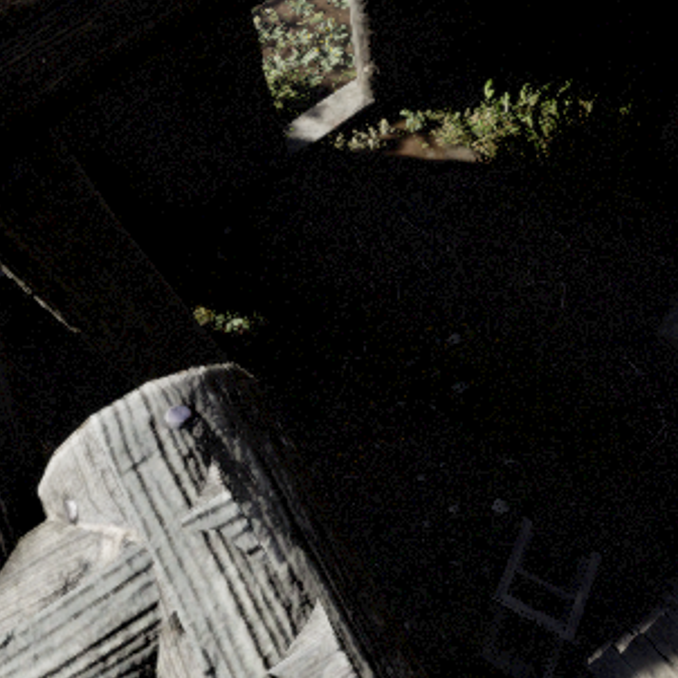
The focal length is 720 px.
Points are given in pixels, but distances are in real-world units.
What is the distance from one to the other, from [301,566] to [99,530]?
296 millimetres

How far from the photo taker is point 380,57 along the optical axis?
23.9 ft

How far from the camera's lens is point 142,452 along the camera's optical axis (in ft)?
3.43

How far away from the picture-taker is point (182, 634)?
0.95 m

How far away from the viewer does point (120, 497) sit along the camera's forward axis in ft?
3.37

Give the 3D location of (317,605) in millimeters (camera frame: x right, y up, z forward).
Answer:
(-35, -334, 968)

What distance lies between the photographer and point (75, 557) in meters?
1.02

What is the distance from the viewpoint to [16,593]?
1020mm

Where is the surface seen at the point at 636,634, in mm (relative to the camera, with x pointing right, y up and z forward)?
(1958, -1952, 5400)

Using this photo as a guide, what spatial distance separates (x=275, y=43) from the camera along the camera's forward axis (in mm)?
8800

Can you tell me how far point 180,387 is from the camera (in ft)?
3.62

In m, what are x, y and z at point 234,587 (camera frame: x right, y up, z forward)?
(-0.14, -0.32, 0.96)

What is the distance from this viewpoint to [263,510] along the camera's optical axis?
3.36 feet
